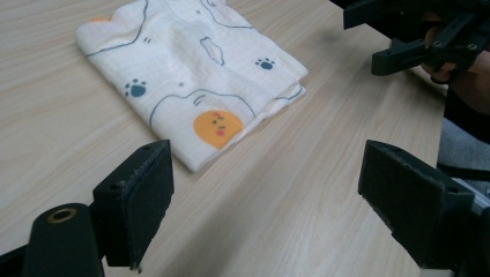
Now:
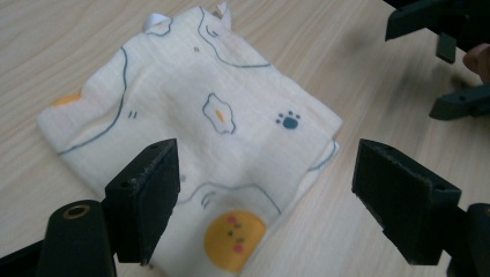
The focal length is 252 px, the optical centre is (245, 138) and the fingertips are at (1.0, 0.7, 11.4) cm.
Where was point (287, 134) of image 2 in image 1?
[263, 71]
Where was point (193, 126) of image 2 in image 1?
[192, 51]
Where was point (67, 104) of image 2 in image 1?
[101, 22]
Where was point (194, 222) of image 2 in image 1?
[187, 112]
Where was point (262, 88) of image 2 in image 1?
[246, 41]
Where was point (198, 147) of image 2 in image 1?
[194, 66]
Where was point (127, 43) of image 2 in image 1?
out of view
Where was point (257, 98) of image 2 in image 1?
[241, 47]
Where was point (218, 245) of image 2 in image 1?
[205, 128]
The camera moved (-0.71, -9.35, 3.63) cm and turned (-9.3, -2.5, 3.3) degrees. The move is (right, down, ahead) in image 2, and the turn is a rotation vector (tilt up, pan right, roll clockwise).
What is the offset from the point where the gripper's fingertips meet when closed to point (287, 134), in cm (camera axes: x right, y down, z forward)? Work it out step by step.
In image 1: (263, 71)
Lens distortion: small
With the camera's turn undone = (263, 71) rotated by (9.3, 2.5, -3.3) degrees = (270, 23)
Shift in y = 23 - 134 = -111 px
Pixels from centre = 23 - 138 = -115 px
Depth = (focal length * move down - pixels from centre * move ahead) / shift = (252 * (-9.35) - (-115) * 3.63) / (-111) = (-2356.2 - (-417.45)) / (-111) = -1938.75 / (-111) = 17.5 cm
Right of the camera = (x - centre x) * depth / focal length = (287 - 245) * 17.5 / 252 = 2.9 cm
Down from the camera = (y - centre y) * depth / focal length = (134 - 138) * 17.5 / 252 = -0.3 cm
From the fingertips = (right, down, depth) - fingertips = (2.9, -0.3, 17.5) - (1.0, 0.7, 11.4) = (1.9, -1.0, 6.1) cm
Between the fingers? no
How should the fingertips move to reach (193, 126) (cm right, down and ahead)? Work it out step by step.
In image 1: (192, 51)
Lens distortion: small
With the camera's turn undone = (192, 51) rotated by (9.3, 2.5, -3.3) degrees = (194, 6)
Shift in y = 6 - 126 = -120 px
Pixels from centre = 6 - 138 = -132 px
Depth = (focal length * move down - pixels from centre * move ahead) / shift = (252 * (-9.35) - (-132) * 3.63) / (-120) = (-2356.2 - (-479.16)) / (-120) = -1877.04 / (-120) = 15.6 cm
Right of the camera = (x - centre x) * depth / focal length = (193 - 245) * 15.6 / 252 = -3.2 cm
Down from the camera = (y - centre y) * depth / focal length = (126 - 138) * 15.6 / 252 = -0.7 cm
From the fingertips = (right, down, depth) - fingertips = (-3.2, -0.7, 15.6) - (1.0, 0.7, 11.4) = (-4.2, -1.4, 4.2) cm
Between the fingers? no
